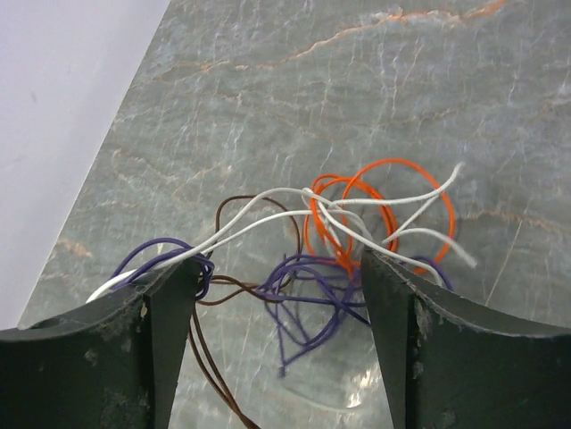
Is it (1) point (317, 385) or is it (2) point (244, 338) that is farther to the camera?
(2) point (244, 338)

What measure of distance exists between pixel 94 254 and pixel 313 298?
228 millimetres

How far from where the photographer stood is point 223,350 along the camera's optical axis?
0.23m

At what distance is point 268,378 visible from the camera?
20.4 centimetres

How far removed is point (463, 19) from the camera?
194mm

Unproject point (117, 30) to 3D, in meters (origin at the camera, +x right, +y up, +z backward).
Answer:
(-0.192, 0.211, -0.397)

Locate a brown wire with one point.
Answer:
(207, 353)

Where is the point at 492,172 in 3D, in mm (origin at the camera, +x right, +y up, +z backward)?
(102, 21, -169)

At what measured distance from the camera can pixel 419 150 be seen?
0.19 metres

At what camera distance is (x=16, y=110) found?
35.6 cm

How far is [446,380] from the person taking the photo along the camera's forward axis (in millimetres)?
76

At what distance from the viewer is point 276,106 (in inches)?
9.83

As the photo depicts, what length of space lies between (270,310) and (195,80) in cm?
20.9

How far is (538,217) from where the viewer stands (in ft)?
0.51

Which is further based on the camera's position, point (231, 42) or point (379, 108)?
point (231, 42)

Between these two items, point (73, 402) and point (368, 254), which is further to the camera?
point (368, 254)

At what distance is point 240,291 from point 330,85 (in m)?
0.15

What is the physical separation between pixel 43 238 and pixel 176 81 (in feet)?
0.76
